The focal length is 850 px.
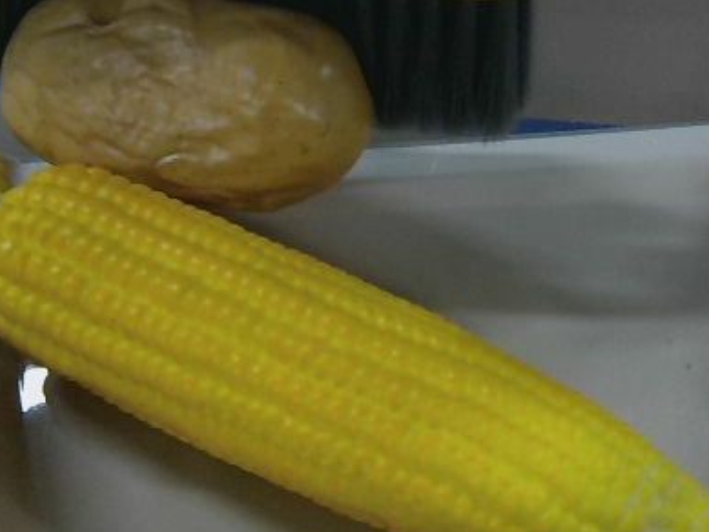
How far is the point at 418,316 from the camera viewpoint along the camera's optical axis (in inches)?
7.00

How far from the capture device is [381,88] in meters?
0.208

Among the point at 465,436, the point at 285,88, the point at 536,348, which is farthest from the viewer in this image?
the point at 536,348

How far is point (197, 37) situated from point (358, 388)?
8.4 centimetres

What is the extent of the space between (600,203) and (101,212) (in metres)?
0.141

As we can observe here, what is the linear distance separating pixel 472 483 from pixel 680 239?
0.383 feet

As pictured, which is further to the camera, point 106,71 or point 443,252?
point 443,252

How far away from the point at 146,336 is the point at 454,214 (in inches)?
4.12

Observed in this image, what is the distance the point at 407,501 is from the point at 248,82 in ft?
0.306

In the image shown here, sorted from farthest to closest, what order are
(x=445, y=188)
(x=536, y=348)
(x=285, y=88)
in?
(x=445, y=188) → (x=536, y=348) → (x=285, y=88)

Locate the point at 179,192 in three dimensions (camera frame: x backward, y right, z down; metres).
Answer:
(-0.192, -0.040, -0.017)

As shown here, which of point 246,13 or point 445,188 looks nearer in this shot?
point 246,13

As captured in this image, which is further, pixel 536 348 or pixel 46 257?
pixel 536 348

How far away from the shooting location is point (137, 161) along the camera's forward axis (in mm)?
189

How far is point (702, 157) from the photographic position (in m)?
0.252

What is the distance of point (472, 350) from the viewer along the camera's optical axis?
6.80 inches

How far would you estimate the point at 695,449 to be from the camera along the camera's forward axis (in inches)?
8.11

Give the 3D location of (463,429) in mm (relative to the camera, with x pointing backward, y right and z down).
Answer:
(-163, 21, 31)

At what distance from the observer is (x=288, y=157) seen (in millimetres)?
188

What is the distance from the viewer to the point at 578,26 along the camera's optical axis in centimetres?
28.9

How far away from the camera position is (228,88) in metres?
0.183

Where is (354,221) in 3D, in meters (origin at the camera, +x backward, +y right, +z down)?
(-0.243, 0.000, -0.013)

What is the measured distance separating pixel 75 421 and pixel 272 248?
7.0 centimetres
